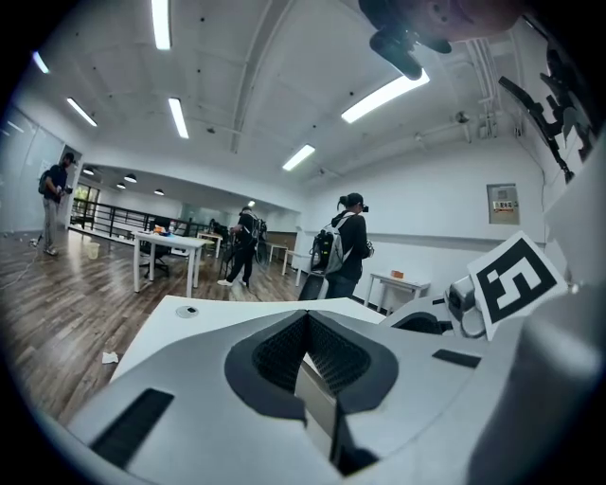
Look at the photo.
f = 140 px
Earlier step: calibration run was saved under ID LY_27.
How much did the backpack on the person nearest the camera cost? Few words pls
Can't tell from the photo.
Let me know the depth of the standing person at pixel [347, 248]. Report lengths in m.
1.20
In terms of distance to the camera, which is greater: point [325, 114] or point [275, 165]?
point [275, 165]
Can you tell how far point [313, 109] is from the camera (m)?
2.04
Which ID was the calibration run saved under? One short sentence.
The calibration run was saved under LY_27.
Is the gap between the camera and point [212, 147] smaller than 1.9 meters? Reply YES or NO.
NO
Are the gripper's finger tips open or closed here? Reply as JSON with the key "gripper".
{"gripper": "closed"}
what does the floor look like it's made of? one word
Wood
